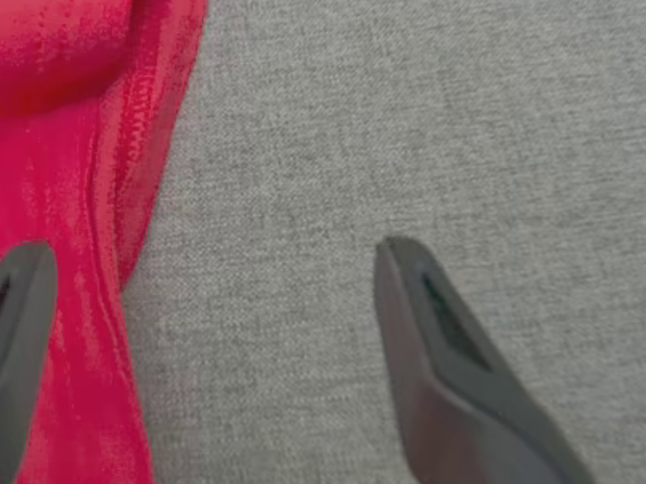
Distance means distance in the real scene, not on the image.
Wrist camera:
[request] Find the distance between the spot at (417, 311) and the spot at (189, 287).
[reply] 7 cm
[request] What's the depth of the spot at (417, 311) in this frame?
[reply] 9 cm
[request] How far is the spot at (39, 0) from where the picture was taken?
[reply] 16 cm
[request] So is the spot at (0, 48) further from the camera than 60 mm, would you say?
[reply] Yep
